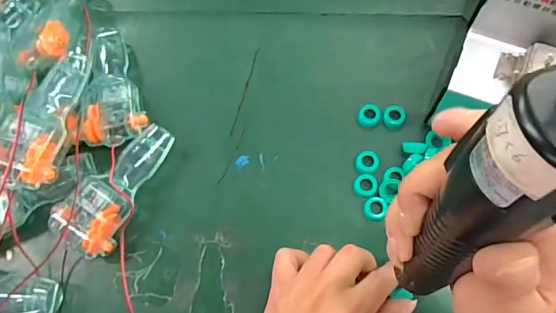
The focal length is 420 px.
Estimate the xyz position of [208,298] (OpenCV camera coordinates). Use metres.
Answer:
(-0.058, 0.117, 0.356)

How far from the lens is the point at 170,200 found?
390mm

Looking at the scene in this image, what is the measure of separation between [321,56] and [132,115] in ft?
0.636

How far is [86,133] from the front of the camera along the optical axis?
1.290ft

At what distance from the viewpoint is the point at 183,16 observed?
1.554 feet

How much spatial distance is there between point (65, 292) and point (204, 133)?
0.180 metres

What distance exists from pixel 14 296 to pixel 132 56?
0.245 metres

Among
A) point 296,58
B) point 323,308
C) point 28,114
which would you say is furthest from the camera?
point 296,58

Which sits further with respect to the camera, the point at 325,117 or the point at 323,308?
the point at 325,117

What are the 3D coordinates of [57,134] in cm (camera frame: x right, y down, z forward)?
(-18.6, -1.9, 36.5)

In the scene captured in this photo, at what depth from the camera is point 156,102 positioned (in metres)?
0.426

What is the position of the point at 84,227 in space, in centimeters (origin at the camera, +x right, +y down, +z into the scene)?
(-16.0, 5.9, 36.0)

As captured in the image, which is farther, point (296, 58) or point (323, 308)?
point (296, 58)

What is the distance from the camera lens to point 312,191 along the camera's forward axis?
15.09 inches

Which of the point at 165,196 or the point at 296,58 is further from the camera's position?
the point at 296,58

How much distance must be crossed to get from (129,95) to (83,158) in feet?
0.230

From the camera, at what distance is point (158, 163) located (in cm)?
38.8

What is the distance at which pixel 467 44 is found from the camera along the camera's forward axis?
33.2cm

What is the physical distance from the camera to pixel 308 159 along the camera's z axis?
393 millimetres

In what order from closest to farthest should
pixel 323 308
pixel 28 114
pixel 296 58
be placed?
pixel 323 308 → pixel 28 114 → pixel 296 58

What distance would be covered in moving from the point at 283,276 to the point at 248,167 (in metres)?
0.109

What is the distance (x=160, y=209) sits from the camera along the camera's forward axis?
388mm

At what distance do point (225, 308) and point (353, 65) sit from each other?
256 mm
